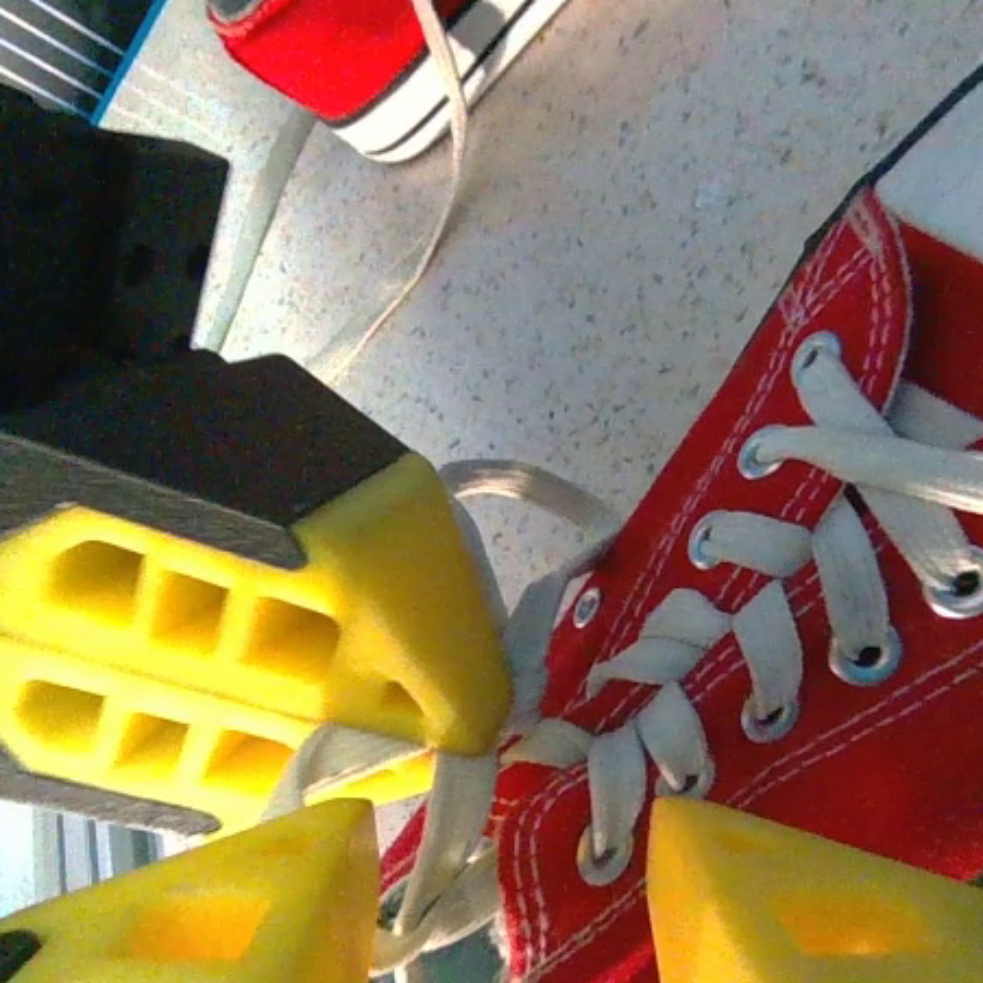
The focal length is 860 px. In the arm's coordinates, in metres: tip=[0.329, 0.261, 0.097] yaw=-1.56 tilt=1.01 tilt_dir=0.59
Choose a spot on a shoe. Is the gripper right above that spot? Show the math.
Shoe: pixel (349, 57)
Where the gripper would land: (628, 837)
Gap right in the image ≈ -0.103 m
Gap up in the image ≈ 0.222 m
Image right, in the arm's axes = (cos(yaw), sin(yaw)) = (cos(-1.56), sin(-1.56)) = (0.011, -1.000)
Image up, in the arm's axes = (-sin(yaw), cos(yaw)) = (1.000, 0.011)
Move = gap right × image right + gap up × image up = -0.103 × (0.011, -1.000) + 0.222 × (1.000, 0.011) = (0.221, 0.105) m
Target = tip + move = (0.329, 0.261) + (0.221, 0.105) = (0.550, 0.366) m
Distance to move = √(0.221² + 0.105²) = 0.245 m
Lined up (within 0.02 m)? 0.245 ≥ 0.02, so no
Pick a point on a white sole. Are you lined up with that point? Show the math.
White sole: pixel (406, 118)
Where the gripper would land: (628, 837)
Gap right in the image ≈ -0.102 m
Gap up in the image ≈ 0.215 m
Image right, in the arm's axes = (cos(yaw), sin(yaw)) = (cos(-1.56), sin(-1.56)) = (0.011, -1.000)
Image up, in the arm's axes = (-sin(yaw), cos(yaw)) = (1.000, 0.011)
Move = gap right × image right + gap up × image up = -0.102 × (0.011, -1.000) + 0.215 × (1.000, 0.011) = (0.214, 0.104) m
Target = tip + move = (0.329, 0.261) + (0.214, 0.104) = (0.543, 0.365) m
Distance to move = √(0.214² + 0.104²) = 0.238 m
Lined up (within 0.02 m)? 0.238 ≥ 0.02, so no
